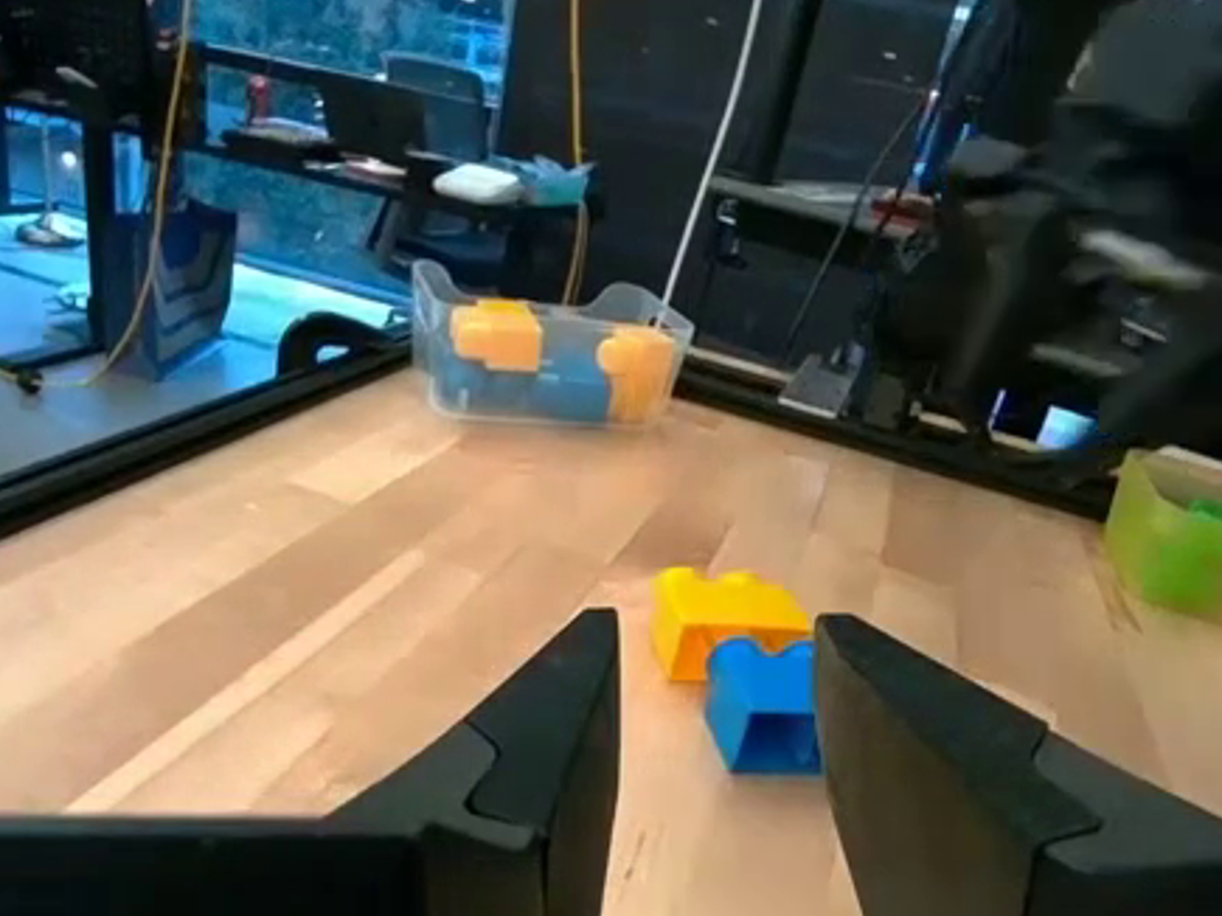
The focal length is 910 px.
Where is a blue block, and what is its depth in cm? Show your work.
Pixel: (762, 695)
Edges: (762, 653), (762, 771)
Size in pixels = 771 − 653 = 118 px
True size ≈ 4.7 cm
Depth = focal length × true size / size in pixels = 910 × 4.7 / 118 = 36.2 cm
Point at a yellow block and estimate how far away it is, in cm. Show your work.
Pixel: (495, 330)
Edges: (453, 337), (540, 337)
Size in pixels = 540 − 453 = 87 px
True size ≈ 5.9 cm
Depth = focal length × true size / size in pixels = 910 × 5.9 / 87 = 61.7 cm
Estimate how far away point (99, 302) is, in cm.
273.2
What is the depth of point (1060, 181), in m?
0.334
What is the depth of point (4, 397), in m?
2.418
